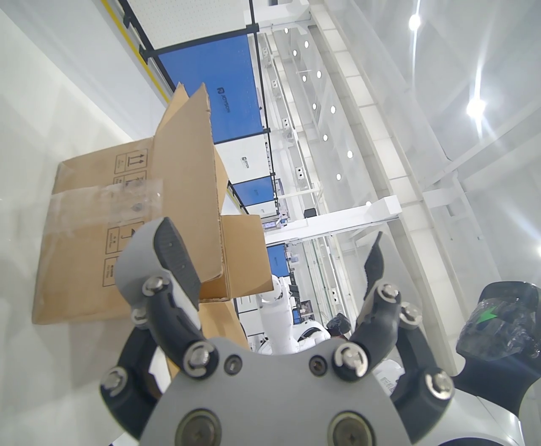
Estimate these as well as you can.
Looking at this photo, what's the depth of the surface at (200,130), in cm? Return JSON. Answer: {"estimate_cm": 23}
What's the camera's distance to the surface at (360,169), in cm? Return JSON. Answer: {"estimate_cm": 555}
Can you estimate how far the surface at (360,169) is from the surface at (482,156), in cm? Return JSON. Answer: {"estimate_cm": 263}
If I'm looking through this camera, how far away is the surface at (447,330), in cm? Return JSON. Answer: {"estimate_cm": 389}
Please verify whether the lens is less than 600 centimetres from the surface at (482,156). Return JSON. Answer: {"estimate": true}
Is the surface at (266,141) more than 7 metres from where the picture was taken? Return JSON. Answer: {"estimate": false}
